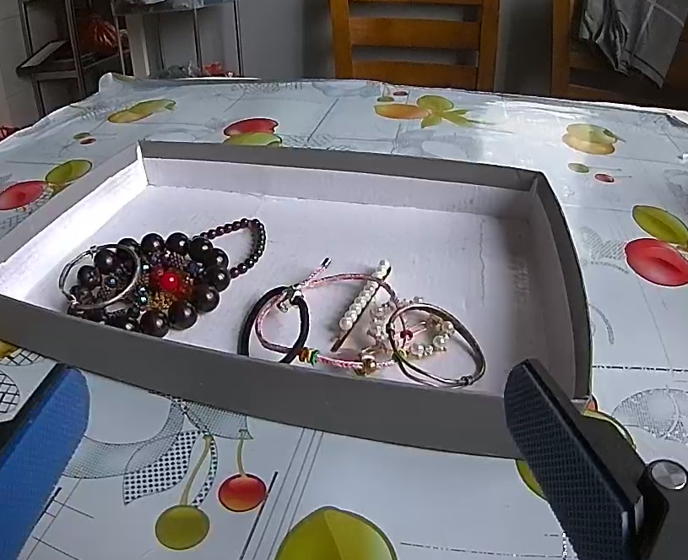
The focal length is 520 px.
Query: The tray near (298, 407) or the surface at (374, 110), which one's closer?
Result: tray near (298, 407)
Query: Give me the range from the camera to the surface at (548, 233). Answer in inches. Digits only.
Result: 11.2
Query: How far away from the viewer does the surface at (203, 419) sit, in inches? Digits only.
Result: 8.2
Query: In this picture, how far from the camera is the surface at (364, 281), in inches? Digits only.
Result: 11.1
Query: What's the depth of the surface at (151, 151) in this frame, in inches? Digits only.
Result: 14.4
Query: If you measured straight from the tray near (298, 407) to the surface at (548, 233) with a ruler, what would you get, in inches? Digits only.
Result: 7.0
